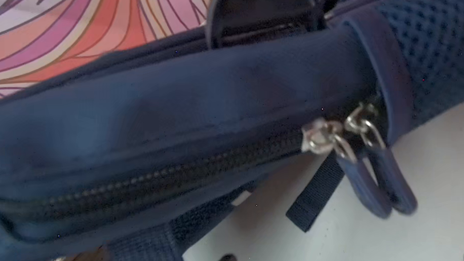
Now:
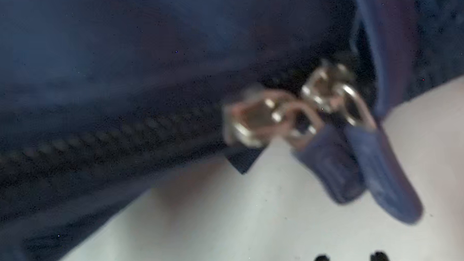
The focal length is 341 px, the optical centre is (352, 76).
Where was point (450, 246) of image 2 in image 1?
out of view
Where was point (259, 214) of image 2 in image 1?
[321, 248]
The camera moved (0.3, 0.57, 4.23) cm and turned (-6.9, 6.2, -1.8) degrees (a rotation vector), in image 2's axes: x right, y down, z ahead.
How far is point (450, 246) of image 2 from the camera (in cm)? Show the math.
Same point in image 1: out of view, so can't triangulate
Depth by eye ~ 14.0 cm
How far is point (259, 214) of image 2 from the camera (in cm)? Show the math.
Same point in image 1: (321, 248)
Lens distortion: small, but non-square pixels can throw off triangulation
Depth by eye ~ 18.6 cm
